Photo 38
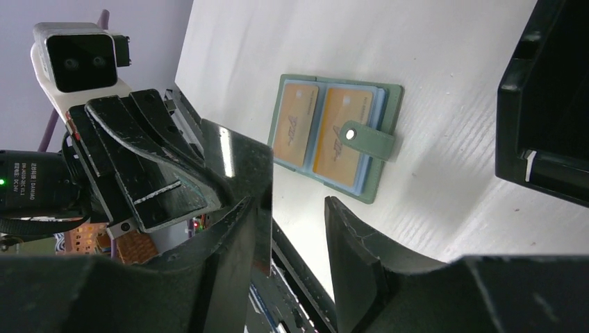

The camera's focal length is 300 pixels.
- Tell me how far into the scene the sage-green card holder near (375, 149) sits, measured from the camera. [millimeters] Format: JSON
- {"value_mm": 240}
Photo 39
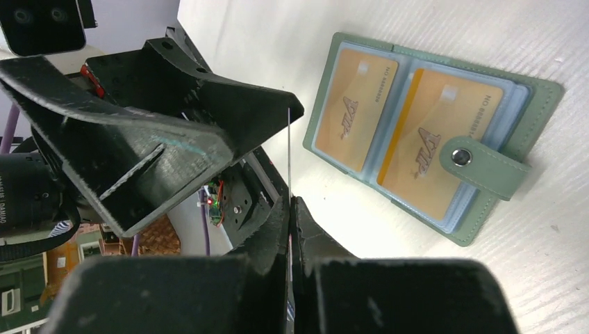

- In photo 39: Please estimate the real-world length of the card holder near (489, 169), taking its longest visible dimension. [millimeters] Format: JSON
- {"value_mm": 163}
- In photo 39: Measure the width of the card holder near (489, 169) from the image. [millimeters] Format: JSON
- {"value_mm": 103}
